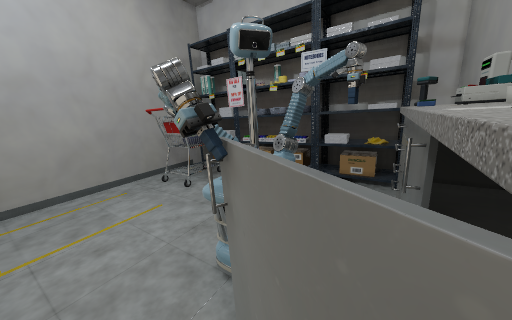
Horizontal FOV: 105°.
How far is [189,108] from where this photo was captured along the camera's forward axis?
443mm

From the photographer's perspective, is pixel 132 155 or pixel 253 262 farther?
pixel 132 155

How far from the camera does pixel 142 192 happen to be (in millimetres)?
2500

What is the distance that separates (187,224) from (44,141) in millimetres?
1943

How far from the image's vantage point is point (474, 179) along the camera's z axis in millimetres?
903

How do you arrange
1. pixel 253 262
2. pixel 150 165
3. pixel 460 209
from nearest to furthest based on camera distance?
pixel 253 262 → pixel 460 209 → pixel 150 165

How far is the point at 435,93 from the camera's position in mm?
2159

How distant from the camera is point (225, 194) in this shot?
568 mm

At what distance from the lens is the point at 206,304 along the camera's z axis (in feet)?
3.154

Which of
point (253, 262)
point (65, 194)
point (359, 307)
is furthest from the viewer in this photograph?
point (65, 194)

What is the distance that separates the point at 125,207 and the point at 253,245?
7.284 feet

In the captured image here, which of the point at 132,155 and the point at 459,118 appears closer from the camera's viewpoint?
the point at 459,118

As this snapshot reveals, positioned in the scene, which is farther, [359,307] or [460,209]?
[460,209]

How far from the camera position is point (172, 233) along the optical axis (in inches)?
61.85

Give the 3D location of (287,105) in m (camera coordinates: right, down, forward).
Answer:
(0.494, -0.854, 3.108)

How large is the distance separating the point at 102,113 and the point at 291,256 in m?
3.193

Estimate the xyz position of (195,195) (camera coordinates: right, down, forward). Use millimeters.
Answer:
(-702, 412, 2303)

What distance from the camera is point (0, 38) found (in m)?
1.874

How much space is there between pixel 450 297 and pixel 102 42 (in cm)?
354.5

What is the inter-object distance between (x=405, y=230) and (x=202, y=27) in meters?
4.472

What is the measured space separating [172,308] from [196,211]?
0.999 meters

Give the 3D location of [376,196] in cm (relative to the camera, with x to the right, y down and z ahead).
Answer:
(8.1, 2.5, 13.4)

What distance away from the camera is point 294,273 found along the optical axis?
24.3cm
